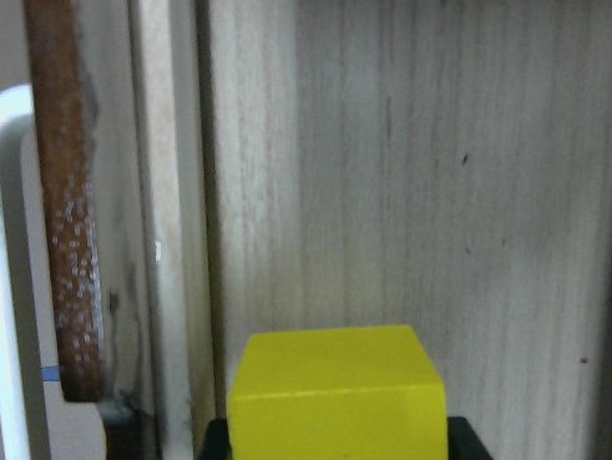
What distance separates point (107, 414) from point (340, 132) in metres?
0.101

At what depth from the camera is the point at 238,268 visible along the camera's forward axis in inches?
7.11

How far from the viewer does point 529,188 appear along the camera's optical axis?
18.1cm

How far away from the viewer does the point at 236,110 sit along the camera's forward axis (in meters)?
0.173

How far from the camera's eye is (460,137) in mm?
178

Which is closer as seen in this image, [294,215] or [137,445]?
[137,445]

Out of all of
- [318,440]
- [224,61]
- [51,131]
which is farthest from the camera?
[224,61]

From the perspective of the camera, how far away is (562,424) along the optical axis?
0.637 feet

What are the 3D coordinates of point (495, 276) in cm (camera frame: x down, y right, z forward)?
(1.5, 6.0, 18.5)

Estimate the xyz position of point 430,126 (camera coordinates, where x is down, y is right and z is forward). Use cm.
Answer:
(-3.1, 3.8, 17.7)

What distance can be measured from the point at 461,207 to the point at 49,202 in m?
0.122

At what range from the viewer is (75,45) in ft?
0.341

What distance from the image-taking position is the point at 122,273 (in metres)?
0.122

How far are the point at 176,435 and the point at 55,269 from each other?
0.202 ft

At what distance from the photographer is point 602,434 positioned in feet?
0.641

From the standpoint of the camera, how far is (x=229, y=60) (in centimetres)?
17.0

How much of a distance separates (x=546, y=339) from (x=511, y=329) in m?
0.012

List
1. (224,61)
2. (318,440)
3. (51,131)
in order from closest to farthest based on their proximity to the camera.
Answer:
1. (51,131)
2. (318,440)
3. (224,61)

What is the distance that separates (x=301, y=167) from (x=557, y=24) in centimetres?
8.6

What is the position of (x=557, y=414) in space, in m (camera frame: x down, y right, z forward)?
(0.062, 0.084, 0.194)

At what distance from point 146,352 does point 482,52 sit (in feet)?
0.418

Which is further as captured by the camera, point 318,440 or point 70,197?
point 318,440

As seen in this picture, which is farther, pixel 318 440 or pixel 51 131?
pixel 318 440
